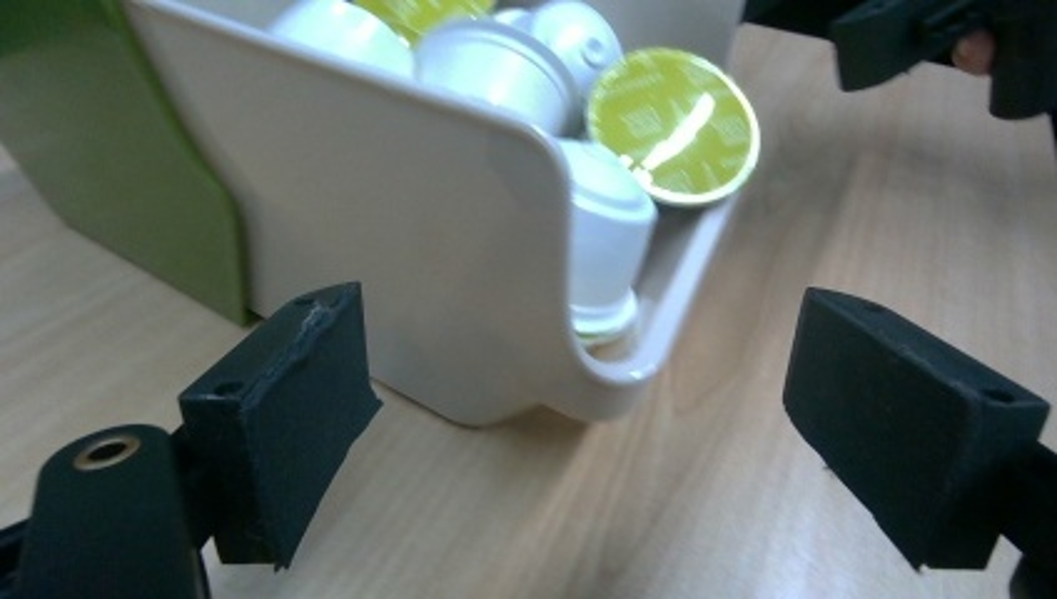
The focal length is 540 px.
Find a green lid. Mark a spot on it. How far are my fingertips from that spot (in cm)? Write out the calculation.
Where the fingertips would meet: pixel (574, 335), depth: about 11.4 cm
Green lid: pixel (669, 111), depth: about 16.1 cm
Forward = object depth - fingertip depth = 16.1 - 11.4 = 4.7 cm
Right of the fingertips: about 3.2 cm
Down from the fingertips: about -6.4 cm
Straight-line distance = sqrt(forward^2 + right^2 + down^2) = sqrt(4.7^2 + 3.2^2 + (-6.4)^2) = 8.6 cm
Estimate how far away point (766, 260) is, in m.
0.232
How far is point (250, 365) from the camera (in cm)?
7.0
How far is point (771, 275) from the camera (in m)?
0.226
